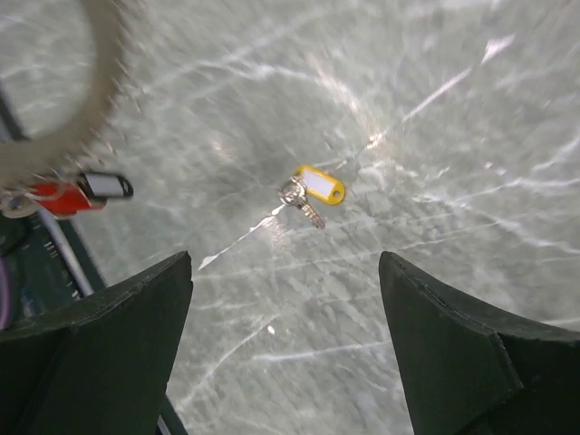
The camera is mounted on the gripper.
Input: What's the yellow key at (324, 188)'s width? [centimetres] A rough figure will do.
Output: Close to 2 cm.
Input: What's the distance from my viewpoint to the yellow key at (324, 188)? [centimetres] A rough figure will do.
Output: About 31 cm.
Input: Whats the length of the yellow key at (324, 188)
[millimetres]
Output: Roughly 49 mm.
